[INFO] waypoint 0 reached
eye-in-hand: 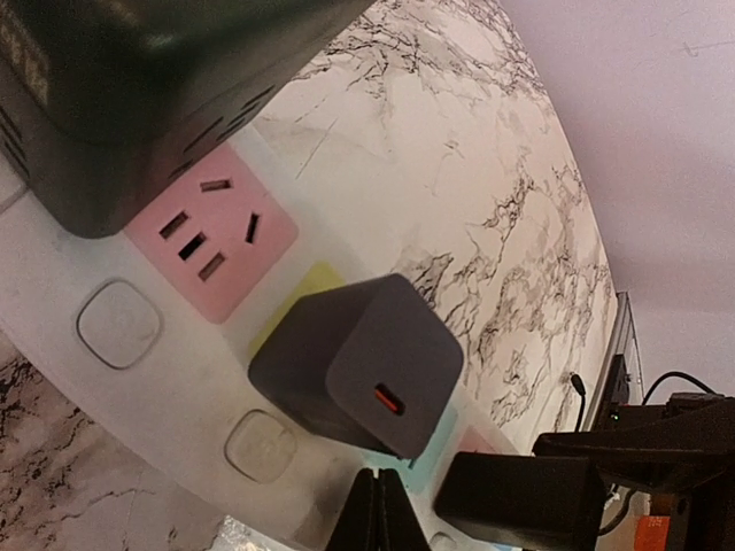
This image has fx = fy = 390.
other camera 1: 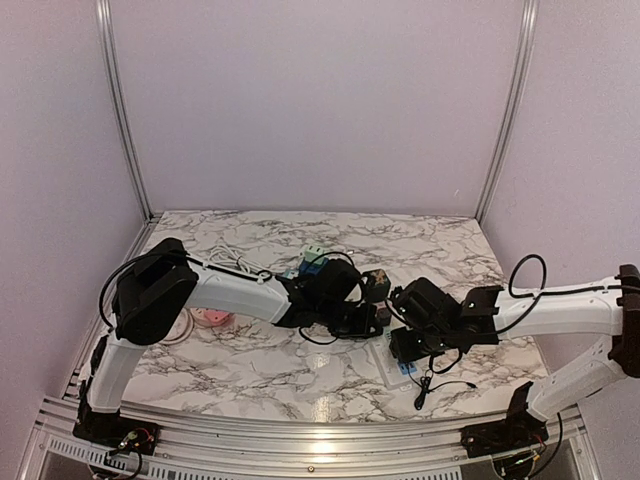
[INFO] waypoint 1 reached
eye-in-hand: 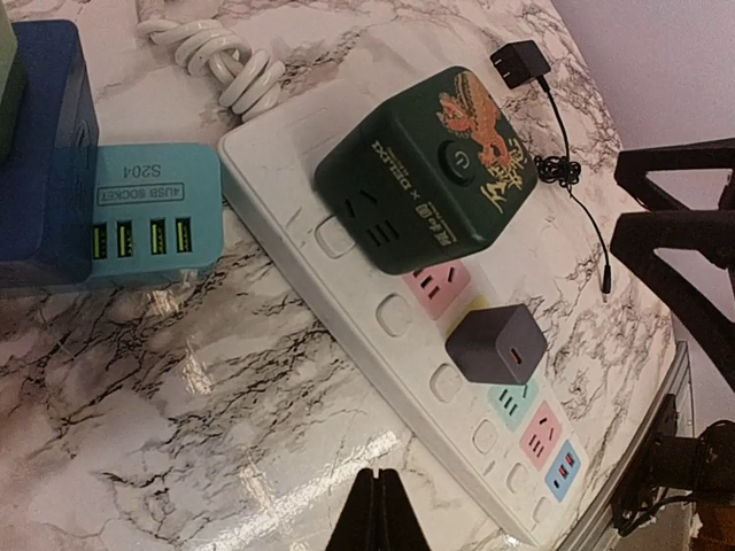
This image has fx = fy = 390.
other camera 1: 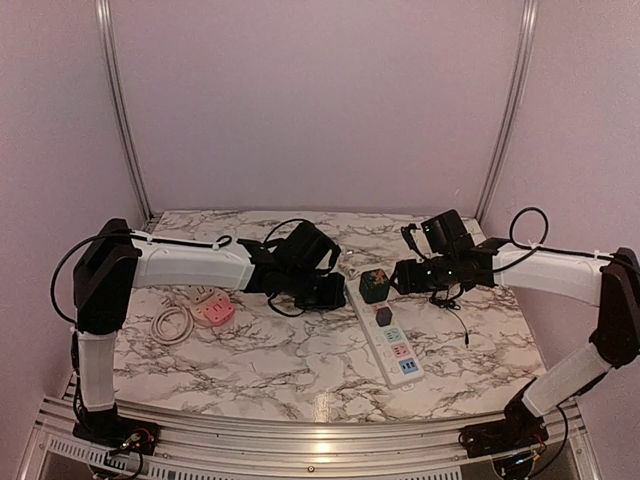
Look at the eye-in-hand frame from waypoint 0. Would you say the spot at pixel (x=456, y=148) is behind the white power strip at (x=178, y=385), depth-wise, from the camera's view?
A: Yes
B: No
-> A
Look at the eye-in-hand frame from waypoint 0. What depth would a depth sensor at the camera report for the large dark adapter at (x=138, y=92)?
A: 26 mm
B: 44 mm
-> A
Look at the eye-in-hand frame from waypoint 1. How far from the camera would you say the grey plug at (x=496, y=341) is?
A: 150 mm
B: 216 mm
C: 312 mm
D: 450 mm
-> A
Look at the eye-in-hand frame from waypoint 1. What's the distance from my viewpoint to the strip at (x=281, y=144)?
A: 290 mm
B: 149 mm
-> B
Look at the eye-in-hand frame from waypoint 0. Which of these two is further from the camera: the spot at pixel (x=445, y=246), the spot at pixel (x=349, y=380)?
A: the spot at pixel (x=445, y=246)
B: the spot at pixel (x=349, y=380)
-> A
